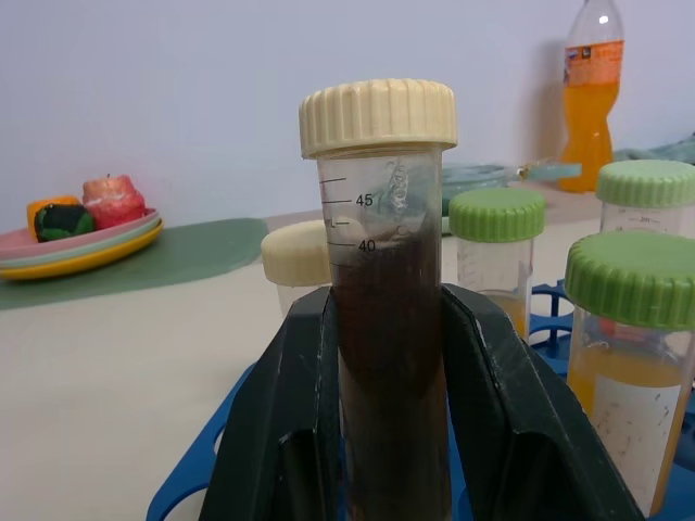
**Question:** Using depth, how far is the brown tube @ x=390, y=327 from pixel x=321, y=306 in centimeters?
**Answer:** 1.5 cm

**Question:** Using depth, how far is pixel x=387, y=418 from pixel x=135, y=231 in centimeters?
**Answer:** 48.2 cm

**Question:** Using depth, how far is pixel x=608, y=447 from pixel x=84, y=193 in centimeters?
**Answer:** 60.9 cm

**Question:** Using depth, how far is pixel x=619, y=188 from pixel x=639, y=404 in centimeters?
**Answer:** 9.9 cm

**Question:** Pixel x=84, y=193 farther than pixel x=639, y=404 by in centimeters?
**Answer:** 43.7 cm

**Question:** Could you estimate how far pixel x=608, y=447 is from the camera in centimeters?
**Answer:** 11.8 cm

